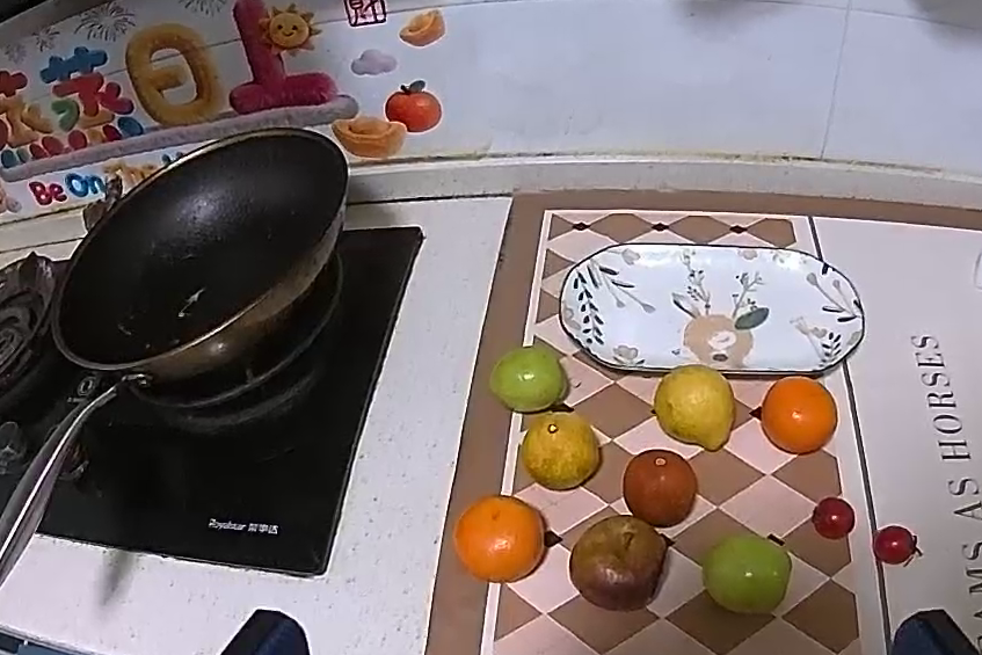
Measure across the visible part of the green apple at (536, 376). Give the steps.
Actual span ≈ 5.8 cm
Edges: (493, 391), (563, 368)
Span in the image = √((563 - 493)² + (391 - 368)²) = 74 px
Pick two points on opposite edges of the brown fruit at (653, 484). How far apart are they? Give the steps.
Actual span ≈ 5.2 cm
Edges: (624, 475), (693, 498)
Span in the image = √((693 - 624)² + (498 - 475)²) = 73 px
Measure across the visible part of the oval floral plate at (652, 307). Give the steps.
Actual span ≈ 27.2 cm
Edges: (560, 305), (861, 311)
Span in the image = √((861 - 560)² + (311 - 305)²) = 301 px
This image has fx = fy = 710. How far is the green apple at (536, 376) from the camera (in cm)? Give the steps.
Depth = focal length × actual span / span in the image = 710 × 5.8 / 74 = 55.6 cm
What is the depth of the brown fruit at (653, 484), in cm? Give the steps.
Depth = focal length × actual span / span in the image = 710 × 5.2 / 73 = 50.6 cm
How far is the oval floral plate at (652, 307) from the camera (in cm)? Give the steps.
Depth = focal length × actual span / span in the image = 710 × 27.2 / 301 = 64.2 cm
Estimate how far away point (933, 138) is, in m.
0.674
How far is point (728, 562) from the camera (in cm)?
45.7
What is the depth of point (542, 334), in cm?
63.0
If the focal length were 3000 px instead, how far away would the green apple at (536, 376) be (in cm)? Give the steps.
Depth = focal length × actual span / span in the image = 3000 × 5.8 / 74 = 235.1 cm
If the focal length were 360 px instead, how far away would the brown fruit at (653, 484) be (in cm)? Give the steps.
Depth = focal length × actual span / span in the image = 360 × 5.2 / 73 = 25.6 cm
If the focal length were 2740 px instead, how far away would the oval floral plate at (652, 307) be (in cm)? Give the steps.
Depth = focal length × actual span / span in the image = 2740 × 27.2 / 301 = 247.6 cm
